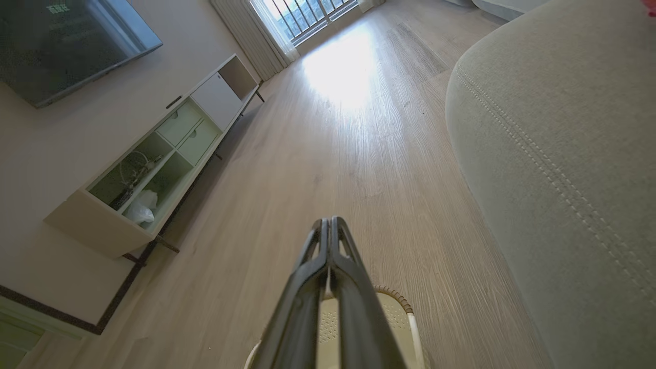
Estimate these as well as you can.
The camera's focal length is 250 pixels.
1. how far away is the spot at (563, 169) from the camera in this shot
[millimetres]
191 mm
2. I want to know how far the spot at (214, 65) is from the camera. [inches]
104.6 in
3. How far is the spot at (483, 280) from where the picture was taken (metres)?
0.478 m
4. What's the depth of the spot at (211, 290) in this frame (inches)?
36.8 in
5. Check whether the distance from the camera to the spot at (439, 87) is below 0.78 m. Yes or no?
No
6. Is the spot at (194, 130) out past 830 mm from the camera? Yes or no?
Yes
